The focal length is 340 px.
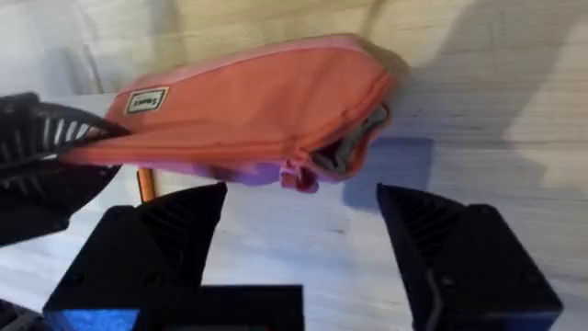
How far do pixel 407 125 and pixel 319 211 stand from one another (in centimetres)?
10.0

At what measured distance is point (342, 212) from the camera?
27.0cm

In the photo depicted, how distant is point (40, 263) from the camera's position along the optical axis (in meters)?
0.504

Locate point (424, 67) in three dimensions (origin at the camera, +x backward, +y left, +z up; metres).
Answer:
(-0.211, -0.079, 0.058)

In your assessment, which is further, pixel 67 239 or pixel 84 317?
pixel 67 239

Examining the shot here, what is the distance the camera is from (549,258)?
8.73 inches

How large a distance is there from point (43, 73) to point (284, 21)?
0.924 ft

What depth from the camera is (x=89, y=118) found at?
0.724ft

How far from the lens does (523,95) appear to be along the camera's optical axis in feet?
0.642

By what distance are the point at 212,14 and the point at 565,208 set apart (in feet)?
0.896

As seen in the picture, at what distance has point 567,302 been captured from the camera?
0.746 ft

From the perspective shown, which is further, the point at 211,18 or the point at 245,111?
the point at 211,18

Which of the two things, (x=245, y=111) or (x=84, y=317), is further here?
(x=245, y=111)

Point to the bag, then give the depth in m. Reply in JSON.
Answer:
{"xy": [257, 101], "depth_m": 0.195}

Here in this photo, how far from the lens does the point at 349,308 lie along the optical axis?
302 millimetres

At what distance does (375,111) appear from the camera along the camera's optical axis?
19.2 cm

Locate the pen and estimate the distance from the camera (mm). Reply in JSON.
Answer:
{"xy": [145, 184], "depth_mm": 338}

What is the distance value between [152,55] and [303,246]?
21.2 cm

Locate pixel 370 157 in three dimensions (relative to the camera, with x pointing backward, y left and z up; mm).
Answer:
(-245, -53, 2)
